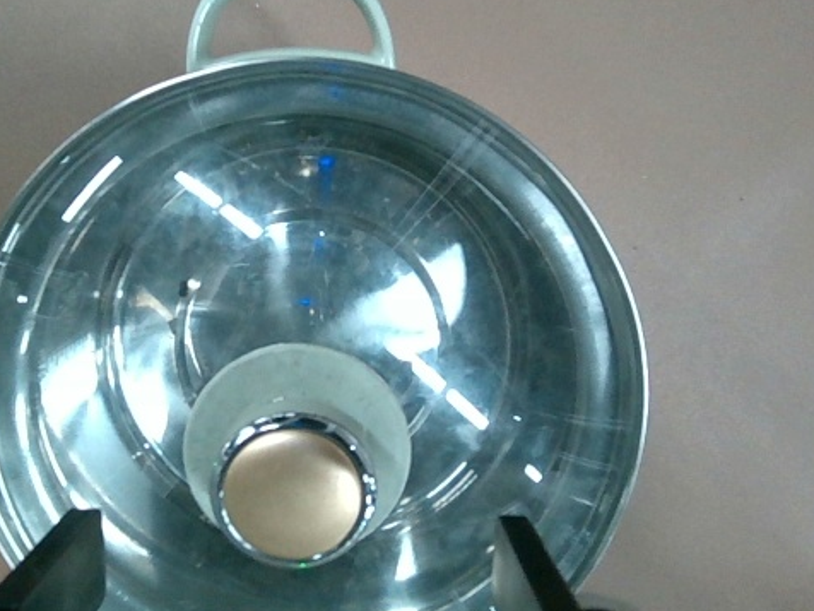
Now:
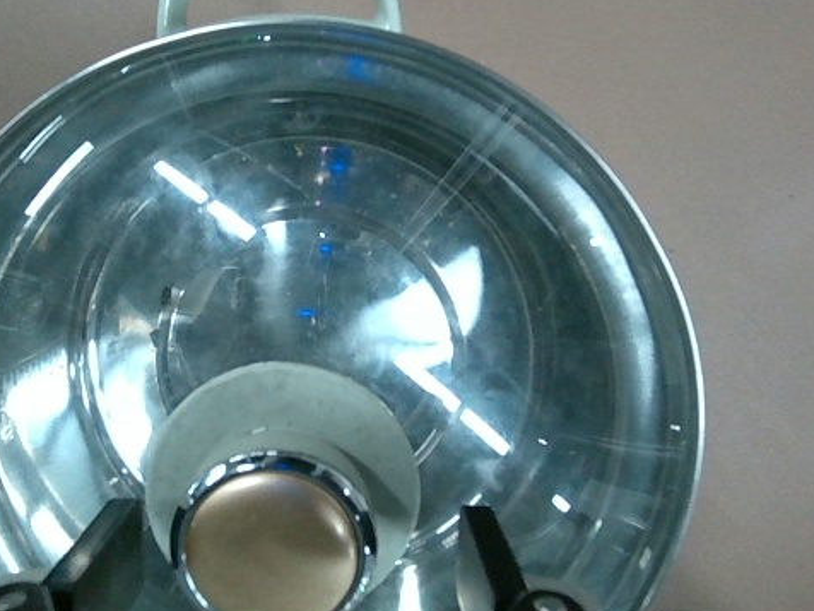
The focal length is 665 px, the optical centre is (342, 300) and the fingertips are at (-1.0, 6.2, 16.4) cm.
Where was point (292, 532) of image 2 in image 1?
[309, 479]
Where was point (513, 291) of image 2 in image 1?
[492, 284]
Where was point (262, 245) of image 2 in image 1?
[268, 243]
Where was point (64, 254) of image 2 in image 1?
[96, 253]
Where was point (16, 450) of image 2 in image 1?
[49, 428]
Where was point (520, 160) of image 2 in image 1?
[495, 173]
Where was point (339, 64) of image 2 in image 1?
[342, 92]
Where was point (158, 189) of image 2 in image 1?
[176, 195]
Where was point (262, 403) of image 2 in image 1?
[281, 376]
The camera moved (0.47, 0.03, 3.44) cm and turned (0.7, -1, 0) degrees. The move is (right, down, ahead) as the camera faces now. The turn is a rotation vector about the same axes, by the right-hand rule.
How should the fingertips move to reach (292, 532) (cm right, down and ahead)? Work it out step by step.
Match in image 1: (309, 479)
Lens distortion: small
Corrected for the turn = (309, 479) rotated by (-0.7, 1, 0) degrees = (321, 488)
Shift in y = 488 - 532 = -44 px
Pixels from centre = 488 - 300 = 188 px
Depth = (focal length × move down - pixels from centre × move ahead) / shift = (665 × 0.03 - 188 × 3.44) / (-44) = (19.95 - 646.72) / (-44) = -626.77 / (-44) = 14.2 cm
Right of the camera = (x - centre x) × depth / focal length = (292 - 342) × 14.2 / 665 = -1.1 cm
Down from the camera = (y - centre y) × depth / focal length = (532 - 300) × 14.2 / 665 = 5.0 cm
From the fingertips = (right, down, depth) - fingertips = (-1.1, 5.0, 14.2) - (-1.0, 6.2, 16.4) = (-0.1, -1.2, -2.2) cm
Would closing now pinch that exact spot? maybe
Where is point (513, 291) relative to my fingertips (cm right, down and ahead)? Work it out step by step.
Match in image 1: (492, 284)
Lens distortion: small
Corrected for the turn = (492, 284) rotated by (-0.7, 1, 0) degrees = (504, 292)
Shift in x = 504 - 513 = -9 px, too small to triangulate
Depth ≈ 25.1 cm
Right of the camera = (x - centre x) × depth / focal length = (513 - 342) × 25.1 / 665 = 6.5 cm
Down from the camera = (y - centre y) × depth / focal length = (291 - 300) × 25.1 / 665 = -0.3 cm
From the fingertips = (right, down, depth) - fingertips = (6.5, -0.3, 25.1) - (-1.0, 6.2, 16.4) = (7.5, -6.5, 8.7) cm
Would closing now pinch that exact spot? no
